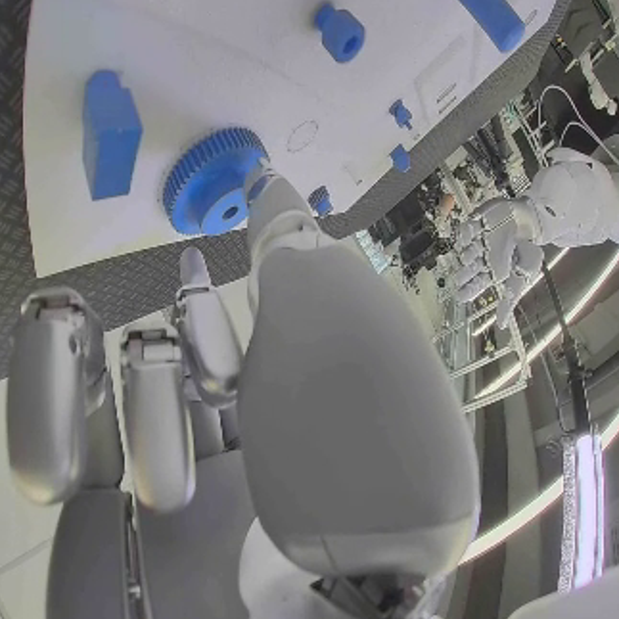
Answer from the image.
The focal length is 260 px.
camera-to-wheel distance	11.0 cm
